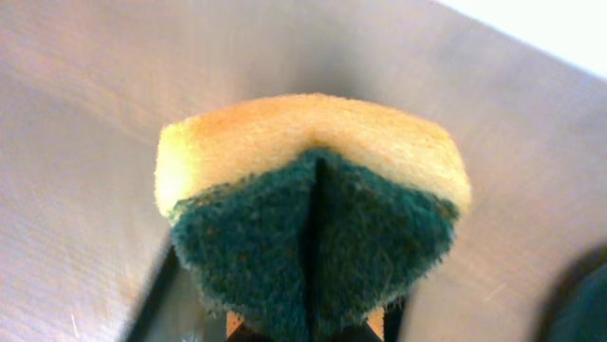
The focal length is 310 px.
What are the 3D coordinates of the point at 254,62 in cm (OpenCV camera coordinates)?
(-5.3, -11.1, 31.5)

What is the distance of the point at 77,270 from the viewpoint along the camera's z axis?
0.789ft

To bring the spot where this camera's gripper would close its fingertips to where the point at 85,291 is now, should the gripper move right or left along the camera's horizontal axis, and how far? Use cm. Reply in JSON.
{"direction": "left", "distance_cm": 17.1}

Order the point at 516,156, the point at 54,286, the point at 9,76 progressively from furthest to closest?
the point at 516,156, the point at 9,76, the point at 54,286

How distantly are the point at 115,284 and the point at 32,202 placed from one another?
0.096 metres

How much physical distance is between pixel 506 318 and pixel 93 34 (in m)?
0.476

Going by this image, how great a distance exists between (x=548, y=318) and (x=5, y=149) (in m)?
0.507

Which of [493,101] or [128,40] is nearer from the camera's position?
[128,40]

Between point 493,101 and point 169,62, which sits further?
point 493,101

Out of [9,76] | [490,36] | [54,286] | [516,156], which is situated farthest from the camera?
[490,36]

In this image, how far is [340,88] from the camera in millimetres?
321

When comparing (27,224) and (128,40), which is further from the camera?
(128,40)

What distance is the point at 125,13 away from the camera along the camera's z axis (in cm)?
30.8

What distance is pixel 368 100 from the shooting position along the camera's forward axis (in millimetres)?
323

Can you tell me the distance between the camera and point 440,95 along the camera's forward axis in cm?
33.9

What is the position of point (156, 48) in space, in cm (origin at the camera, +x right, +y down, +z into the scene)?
(-14.9, -12.1, 30.2)

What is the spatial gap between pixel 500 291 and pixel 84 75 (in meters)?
0.439

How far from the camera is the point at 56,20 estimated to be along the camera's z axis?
0.966ft

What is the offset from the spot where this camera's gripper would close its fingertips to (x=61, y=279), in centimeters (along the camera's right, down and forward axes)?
(-19.0, 5.1, 14.1)

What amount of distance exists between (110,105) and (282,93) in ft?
0.522

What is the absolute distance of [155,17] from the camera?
311mm

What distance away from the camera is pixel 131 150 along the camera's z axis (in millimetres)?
272

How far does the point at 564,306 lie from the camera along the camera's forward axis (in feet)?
0.962

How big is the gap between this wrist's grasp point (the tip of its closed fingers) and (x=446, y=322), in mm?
240

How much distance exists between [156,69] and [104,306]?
21.2 cm

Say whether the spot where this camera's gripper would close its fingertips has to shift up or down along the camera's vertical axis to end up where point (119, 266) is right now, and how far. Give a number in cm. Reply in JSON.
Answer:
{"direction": "down", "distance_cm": 4.3}

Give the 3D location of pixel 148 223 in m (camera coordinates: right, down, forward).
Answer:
(-0.133, 0.044, 0.258)
